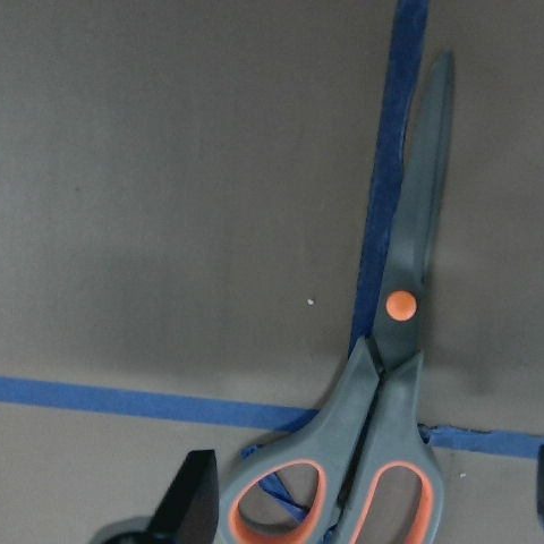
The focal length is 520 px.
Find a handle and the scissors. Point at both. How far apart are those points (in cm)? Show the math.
Handle: pixel (393, 444), depth ≈ 19.0 cm
Scissors: pixel (364, 435), depth ≈ 19.2 cm
Offset in the image plane ≈ 1.1 cm
Depth offset = 19.2 − 19.0 = 0.2 cm
Total distance = √(offset in the image plane² + depth offset²) = √(1.1² + 0.2²) = 1.1 cm
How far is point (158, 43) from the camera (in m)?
0.167
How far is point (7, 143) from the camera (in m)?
0.173
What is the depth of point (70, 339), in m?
0.187
